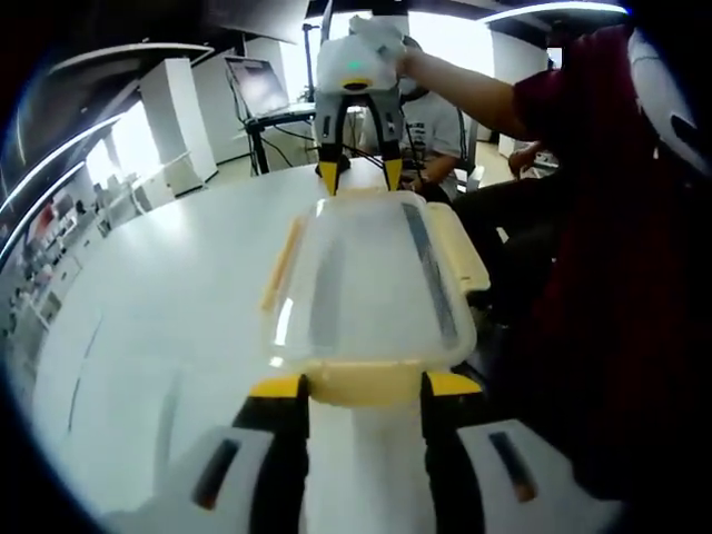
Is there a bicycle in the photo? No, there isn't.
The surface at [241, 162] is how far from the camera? 3.745 m.
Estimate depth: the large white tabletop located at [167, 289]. 0.264 m.
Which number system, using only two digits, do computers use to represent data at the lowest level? Binary
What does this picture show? Two grippers with yellow tips are at opposite ends of a clear-lidded container over a white table in an office, with people nearby.
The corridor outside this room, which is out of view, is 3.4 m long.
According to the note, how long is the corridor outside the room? 3.4 m
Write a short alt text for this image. Fisheye view of two yellow-tipped grippers at a lidded container above a white table.
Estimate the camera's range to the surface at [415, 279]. 0.157 m.
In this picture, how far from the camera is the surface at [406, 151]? 0.849 m.
